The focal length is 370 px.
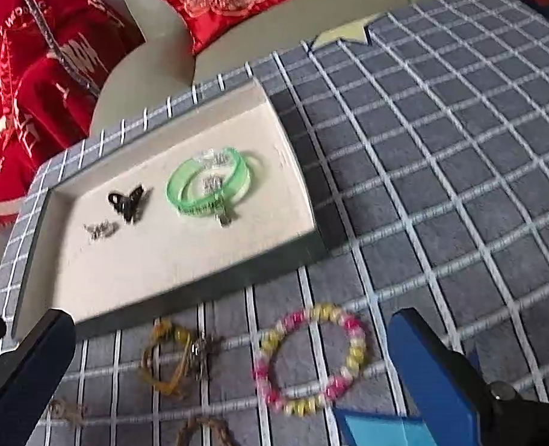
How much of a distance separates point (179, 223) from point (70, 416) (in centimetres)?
19.5

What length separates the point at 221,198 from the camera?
301 millimetres

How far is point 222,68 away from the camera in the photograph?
0.696 metres

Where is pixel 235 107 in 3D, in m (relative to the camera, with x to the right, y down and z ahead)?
(-0.040, -0.122, 0.377)

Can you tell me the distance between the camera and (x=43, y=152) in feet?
2.803

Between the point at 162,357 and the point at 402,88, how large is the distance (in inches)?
12.20

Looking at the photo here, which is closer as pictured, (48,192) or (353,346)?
(353,346)

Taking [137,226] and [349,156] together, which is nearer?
[349,156]

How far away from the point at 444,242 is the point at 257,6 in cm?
76.0

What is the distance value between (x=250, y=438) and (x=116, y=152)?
33.0cm

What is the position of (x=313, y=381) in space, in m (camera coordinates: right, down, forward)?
(0.025, 0.093, 0.204)

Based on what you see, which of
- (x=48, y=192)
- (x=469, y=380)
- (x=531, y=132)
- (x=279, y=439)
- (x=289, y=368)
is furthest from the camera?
(x=48, y=192)

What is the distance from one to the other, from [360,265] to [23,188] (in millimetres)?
1089

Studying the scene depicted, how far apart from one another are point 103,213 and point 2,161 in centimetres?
89.3

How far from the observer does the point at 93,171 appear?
0.396 m

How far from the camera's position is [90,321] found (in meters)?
0.253

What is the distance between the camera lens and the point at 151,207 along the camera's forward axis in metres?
0.344

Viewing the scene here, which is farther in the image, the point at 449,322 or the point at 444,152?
the point at 444,152

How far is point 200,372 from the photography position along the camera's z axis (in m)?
0.230

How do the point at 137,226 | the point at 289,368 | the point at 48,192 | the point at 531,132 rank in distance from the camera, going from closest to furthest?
the point at 289,368, the point at 531,132, the point at 137,226, the point at 48,192

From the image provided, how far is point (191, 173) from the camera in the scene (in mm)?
345

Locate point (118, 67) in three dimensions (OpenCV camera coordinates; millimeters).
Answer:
(-386, -392, 813)

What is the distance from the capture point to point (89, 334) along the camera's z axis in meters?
0.271
